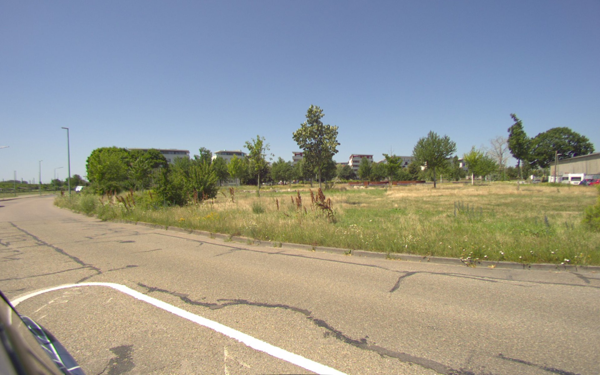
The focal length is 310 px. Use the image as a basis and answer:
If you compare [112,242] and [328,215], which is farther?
[328,215]

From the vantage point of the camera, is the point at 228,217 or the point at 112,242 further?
the point at 228,217

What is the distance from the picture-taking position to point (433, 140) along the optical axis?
39.3m

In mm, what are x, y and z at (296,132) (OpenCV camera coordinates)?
(61, -3130, 18652)

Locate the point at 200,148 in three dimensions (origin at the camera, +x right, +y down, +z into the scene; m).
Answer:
(-20.90, -7.97, 68.38)

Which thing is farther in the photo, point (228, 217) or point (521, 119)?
point (521, 119)

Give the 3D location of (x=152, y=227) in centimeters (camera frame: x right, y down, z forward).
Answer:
(-590, 164, 1287)

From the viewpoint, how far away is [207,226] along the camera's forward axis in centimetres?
1079

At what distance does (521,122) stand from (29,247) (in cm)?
3296

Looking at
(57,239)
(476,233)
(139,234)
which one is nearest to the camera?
(476,233)

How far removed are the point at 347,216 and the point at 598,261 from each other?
286 inches

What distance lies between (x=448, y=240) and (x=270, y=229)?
4.82 metres

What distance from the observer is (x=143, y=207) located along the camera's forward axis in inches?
725

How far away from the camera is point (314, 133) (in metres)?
18.8

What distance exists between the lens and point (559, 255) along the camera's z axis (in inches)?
221

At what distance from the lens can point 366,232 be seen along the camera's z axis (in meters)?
8.54

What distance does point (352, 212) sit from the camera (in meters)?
14.0

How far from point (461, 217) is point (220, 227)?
816 cm

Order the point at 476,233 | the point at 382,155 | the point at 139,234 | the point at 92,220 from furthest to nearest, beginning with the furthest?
the point at 382,155
the point at 92,220
the point at 139,234
the point at 476,233

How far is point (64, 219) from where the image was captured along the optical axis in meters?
18.0

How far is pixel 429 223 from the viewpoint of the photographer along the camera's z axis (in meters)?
9.61

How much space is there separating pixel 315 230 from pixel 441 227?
3567 millimetres

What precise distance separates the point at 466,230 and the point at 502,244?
101 inches
